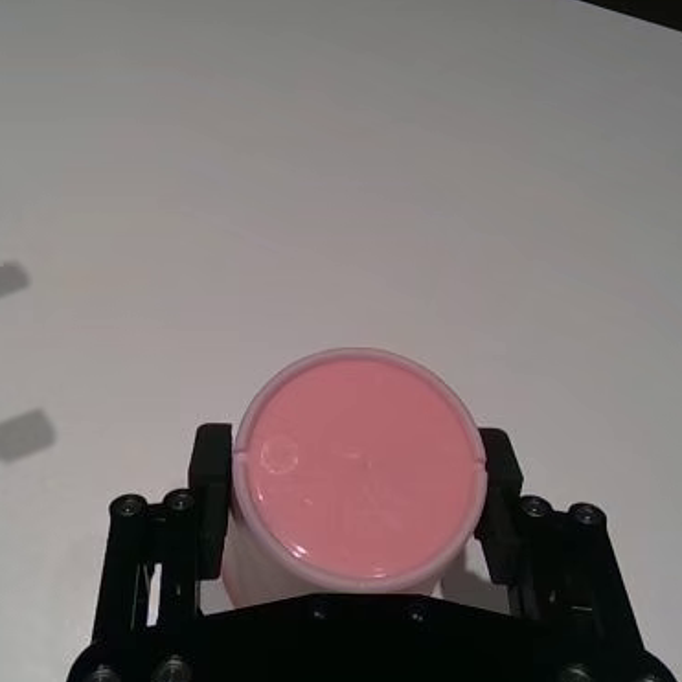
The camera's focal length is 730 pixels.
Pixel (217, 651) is 119 millimetres above the table.
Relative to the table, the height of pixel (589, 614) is 100 millimetres.
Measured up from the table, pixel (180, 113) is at 0 millimetres.
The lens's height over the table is 236 millimetres.
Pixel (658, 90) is 0 millimetres above the table.
